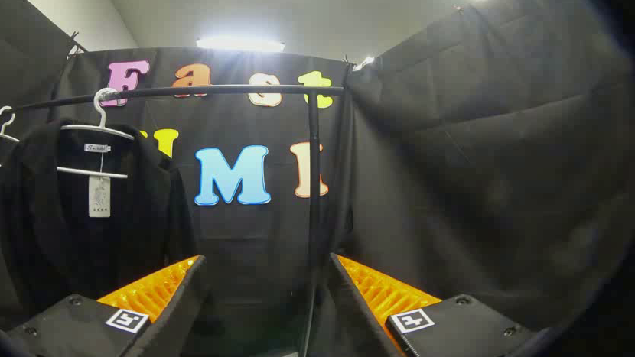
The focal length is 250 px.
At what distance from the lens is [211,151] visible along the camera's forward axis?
102.3cm

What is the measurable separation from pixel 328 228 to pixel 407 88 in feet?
2.630

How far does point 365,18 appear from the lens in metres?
2.181

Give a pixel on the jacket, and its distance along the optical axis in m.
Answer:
(84, 219), 0.302 m

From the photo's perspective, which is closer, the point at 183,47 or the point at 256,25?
the point at 183,47

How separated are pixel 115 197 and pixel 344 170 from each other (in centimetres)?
100.9

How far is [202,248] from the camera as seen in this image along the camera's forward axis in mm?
943

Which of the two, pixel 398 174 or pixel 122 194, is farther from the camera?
pixel 398 174

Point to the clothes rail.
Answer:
(313,219)

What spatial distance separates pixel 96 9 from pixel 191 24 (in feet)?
3.846

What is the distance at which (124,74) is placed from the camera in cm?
89.7

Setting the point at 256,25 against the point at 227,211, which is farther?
the point at 256,25

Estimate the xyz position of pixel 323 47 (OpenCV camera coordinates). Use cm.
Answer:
(14.8, -187.6, 272.5)

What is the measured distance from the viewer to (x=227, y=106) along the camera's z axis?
1075 millimetres

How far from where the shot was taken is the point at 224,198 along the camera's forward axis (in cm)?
101.6

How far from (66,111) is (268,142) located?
3.754ft

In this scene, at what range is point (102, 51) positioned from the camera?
2.722 ft

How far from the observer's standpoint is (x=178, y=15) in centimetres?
174.4

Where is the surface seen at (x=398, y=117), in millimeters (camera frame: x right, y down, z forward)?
(345, -273, 944)
